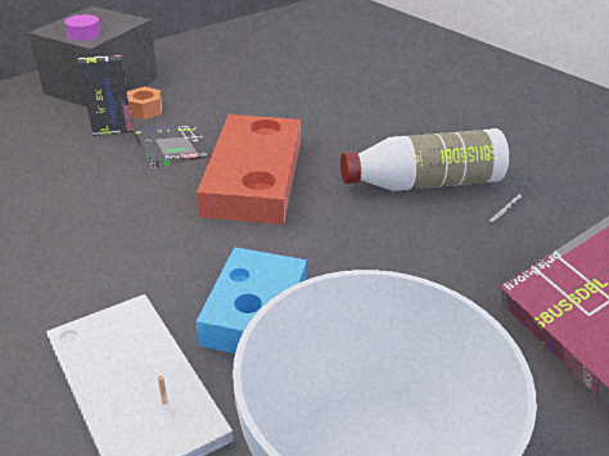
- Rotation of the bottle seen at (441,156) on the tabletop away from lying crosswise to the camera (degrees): 11 degrees
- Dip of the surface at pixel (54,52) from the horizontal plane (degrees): 90 degrees
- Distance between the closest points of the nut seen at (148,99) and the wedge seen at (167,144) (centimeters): 3.3 centimetres
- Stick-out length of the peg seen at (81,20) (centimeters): 1.6 centimetres
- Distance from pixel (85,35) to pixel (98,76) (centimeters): 8.7 centimetres
